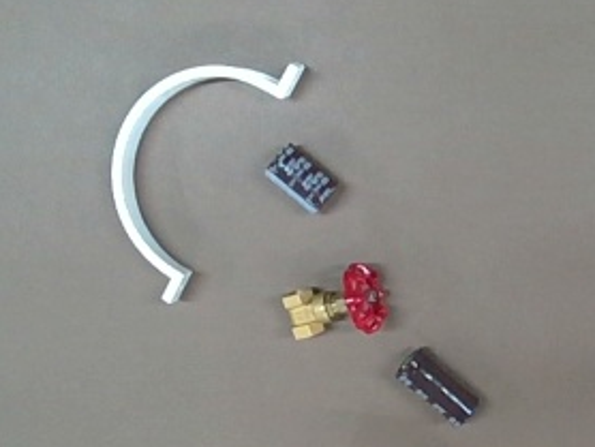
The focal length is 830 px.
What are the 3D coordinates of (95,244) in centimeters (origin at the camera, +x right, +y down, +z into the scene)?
(-15.3, 1.8, 66.7)

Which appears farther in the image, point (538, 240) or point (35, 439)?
point (35, 439)

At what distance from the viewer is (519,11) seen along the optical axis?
59.4 cm

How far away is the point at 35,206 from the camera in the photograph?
2.205ft

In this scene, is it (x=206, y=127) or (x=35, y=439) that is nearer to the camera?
(x=206, y=127)

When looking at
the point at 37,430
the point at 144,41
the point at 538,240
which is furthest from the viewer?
the point at 37,430

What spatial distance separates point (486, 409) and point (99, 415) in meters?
0.310

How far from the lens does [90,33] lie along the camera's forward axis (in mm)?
652

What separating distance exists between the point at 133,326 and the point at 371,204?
0.689ft

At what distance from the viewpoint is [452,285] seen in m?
0.618

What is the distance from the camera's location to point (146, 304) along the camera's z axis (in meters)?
0.664

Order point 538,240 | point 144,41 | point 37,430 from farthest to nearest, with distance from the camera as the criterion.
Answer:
1. point 37,430
2. point 144,41
3. point 538,240

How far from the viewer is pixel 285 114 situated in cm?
63.1

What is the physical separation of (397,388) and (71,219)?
11.07 inches

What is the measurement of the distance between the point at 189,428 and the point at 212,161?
0.696 ft

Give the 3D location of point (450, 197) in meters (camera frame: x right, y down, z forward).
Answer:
(0.114, -0.019, 0.613)

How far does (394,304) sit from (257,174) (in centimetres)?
14.2

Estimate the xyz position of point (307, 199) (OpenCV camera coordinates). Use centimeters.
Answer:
(0.8, -1.6, 60.9)

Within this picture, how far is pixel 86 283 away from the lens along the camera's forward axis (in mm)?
670

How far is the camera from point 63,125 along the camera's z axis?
66.2 cm

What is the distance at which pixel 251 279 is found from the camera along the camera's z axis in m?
0.646

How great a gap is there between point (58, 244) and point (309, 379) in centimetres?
21.9

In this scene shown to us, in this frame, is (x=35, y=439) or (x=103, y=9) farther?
(x=35, y=439)
